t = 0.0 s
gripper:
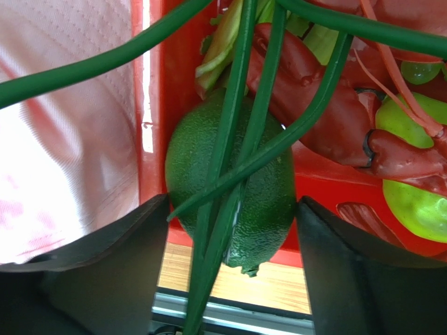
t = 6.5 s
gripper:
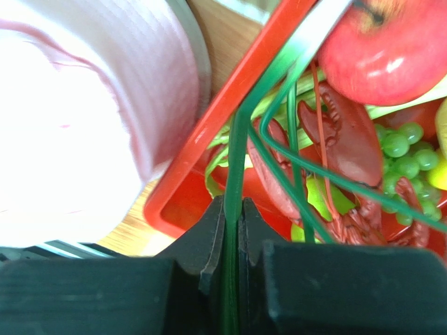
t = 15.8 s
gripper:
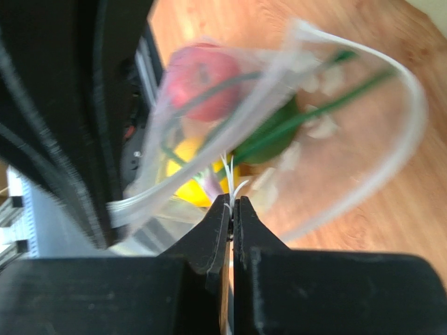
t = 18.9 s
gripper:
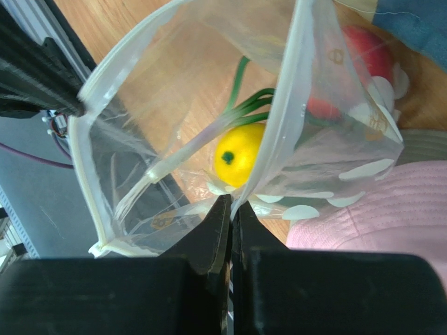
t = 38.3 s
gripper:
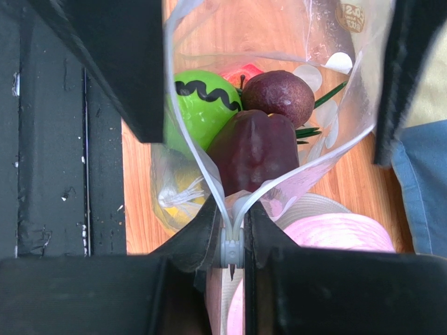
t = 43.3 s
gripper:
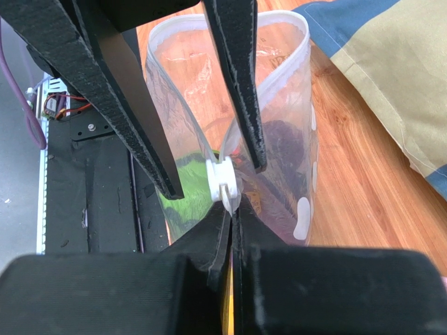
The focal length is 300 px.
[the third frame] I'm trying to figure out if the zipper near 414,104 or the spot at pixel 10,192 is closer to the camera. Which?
the zipper near 414,104
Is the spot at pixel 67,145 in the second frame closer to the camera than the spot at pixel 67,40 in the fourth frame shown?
yes
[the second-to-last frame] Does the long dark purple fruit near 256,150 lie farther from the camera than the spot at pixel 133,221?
no
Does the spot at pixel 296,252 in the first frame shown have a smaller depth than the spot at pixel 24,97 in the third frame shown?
no
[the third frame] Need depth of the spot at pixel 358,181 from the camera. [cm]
~27.7 centimeters
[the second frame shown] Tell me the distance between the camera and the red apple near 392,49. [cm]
~15.1 centimeters
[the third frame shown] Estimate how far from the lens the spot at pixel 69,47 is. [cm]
~8.6 centimeters
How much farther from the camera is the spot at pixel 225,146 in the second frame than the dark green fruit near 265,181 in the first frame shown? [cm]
14.6 centimeters
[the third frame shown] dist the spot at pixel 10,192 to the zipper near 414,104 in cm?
~90.3 centimeters
